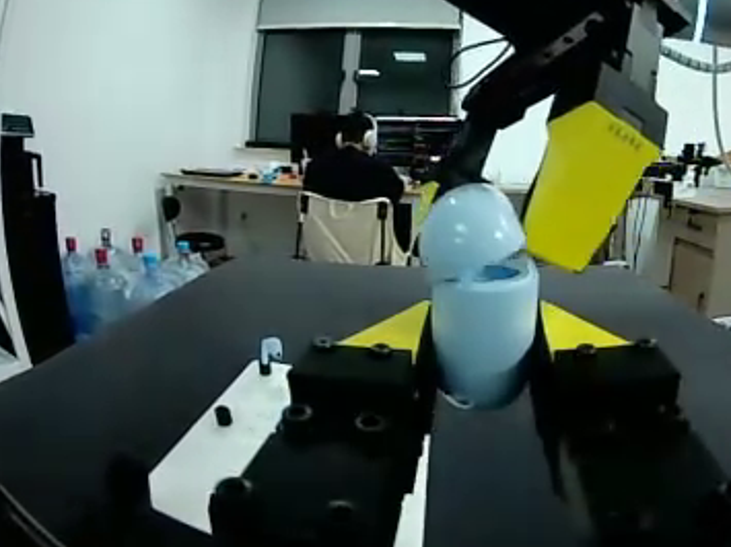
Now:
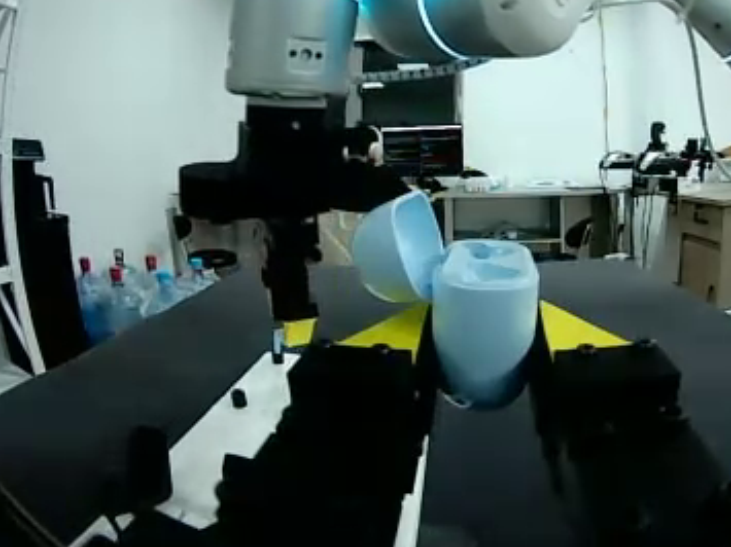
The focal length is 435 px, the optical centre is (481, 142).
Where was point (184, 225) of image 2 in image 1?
[173, 206]
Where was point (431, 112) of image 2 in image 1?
[426, 102]
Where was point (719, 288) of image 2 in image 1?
[710, 296]
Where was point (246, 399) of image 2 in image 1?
[231, 414]
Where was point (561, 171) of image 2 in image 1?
hidden
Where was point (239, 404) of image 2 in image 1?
[225, 418]
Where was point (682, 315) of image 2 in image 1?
[686, 331]
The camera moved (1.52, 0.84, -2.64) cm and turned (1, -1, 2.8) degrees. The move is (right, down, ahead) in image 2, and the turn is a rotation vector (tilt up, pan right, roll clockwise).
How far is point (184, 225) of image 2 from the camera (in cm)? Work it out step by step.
Match in image 1: (173, 206)
Lens distortion: too large to triangulate
Estimated depth: about 192.6 cm
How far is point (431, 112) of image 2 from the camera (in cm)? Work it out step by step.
Match in image 1: (426, 102)
Lens distortion: small
Corrected for the turn = (426, 102) rotated by (-1, 1, -2.8) degrees = (432, 112)
Disparity in x = 432 - 431 = 1 px, too small to triangulate
Estimated depth: about 309.9 cm
